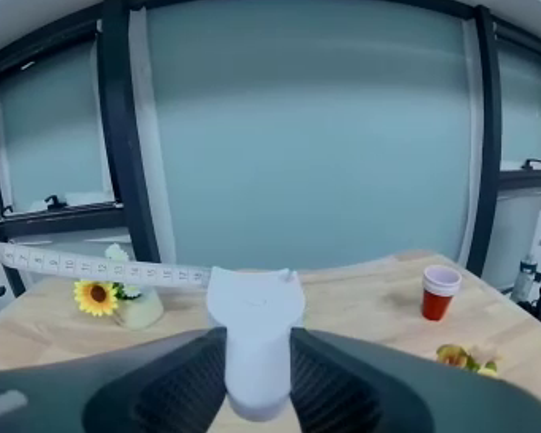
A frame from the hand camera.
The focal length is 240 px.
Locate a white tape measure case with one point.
column 254, row 321
